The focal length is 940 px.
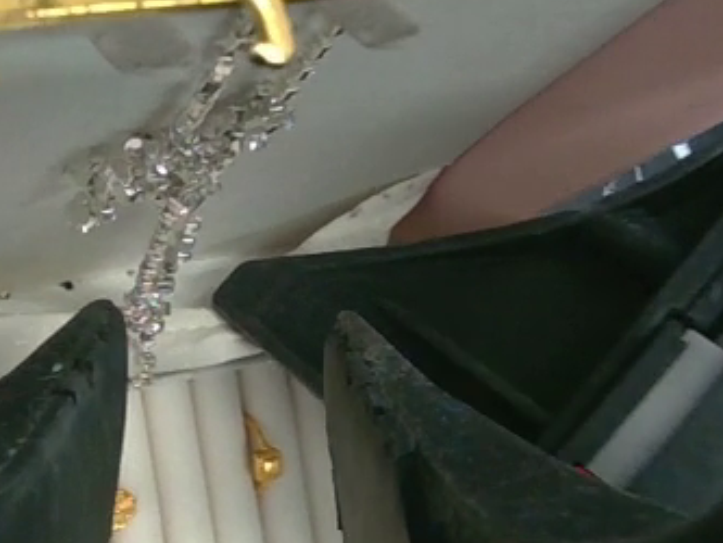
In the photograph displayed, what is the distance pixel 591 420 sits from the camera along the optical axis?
6.40 inches

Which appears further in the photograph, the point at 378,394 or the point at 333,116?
the point at 333,116

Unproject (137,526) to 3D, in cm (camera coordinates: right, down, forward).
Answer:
(-5.5, 6.2, 22.7)

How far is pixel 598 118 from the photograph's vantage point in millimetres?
167

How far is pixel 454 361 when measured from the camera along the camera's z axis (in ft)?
0.610

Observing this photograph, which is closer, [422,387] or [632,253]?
[422,387]

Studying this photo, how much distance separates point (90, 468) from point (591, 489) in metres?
0.058

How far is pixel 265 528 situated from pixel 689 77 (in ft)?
0.508

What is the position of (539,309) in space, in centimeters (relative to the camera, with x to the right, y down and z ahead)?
(3.4, 0.7, 18.8)

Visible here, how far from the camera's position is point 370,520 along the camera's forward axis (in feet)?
0.329

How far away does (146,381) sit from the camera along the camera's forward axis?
22.8cm

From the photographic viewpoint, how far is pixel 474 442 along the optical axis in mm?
94

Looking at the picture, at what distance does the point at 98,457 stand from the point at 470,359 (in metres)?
0.089

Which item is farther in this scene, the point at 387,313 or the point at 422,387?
the point at 387,313

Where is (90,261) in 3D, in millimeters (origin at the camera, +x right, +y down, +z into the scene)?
(-52, -2, 176)

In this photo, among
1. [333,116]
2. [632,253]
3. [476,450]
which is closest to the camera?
[476,450]

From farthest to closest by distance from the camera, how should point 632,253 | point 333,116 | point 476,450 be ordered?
point 632,253, point 333,116, point 476,450

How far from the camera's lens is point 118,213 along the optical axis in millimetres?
152

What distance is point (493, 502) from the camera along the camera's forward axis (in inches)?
3.02

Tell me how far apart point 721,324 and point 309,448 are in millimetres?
119

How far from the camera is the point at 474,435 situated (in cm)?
9.6

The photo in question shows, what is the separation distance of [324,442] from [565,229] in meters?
0.099
